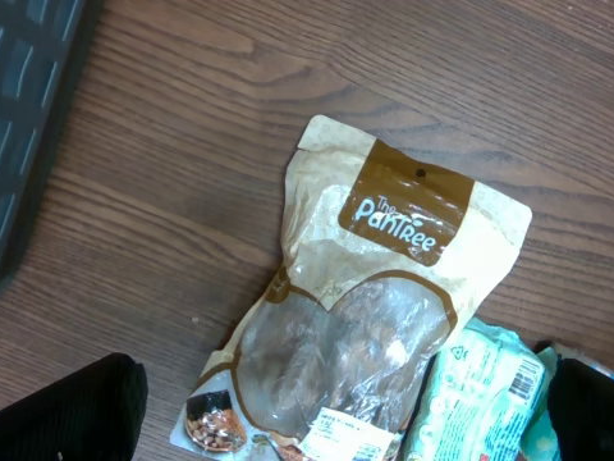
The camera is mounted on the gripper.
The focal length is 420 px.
depth at the surface at column 557, row 258 (cm)	27.8
the surface at column 101, row 121 observed depth (cm)	27.5
the surface at column 292, row 110 depth from viewpoint (cm)	27.3
the surface at column 134, row 128 z-depth (cm)	27.5
